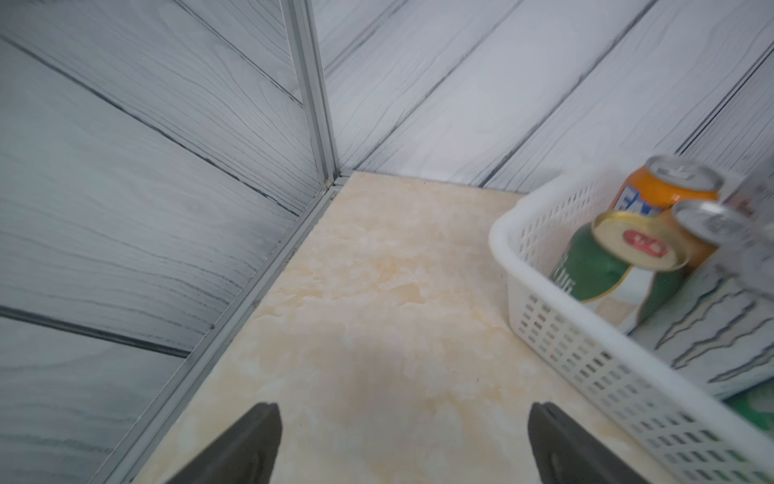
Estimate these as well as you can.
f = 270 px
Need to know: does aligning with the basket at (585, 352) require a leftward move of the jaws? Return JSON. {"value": false}
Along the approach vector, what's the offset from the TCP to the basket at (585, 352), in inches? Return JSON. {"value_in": 2.9}
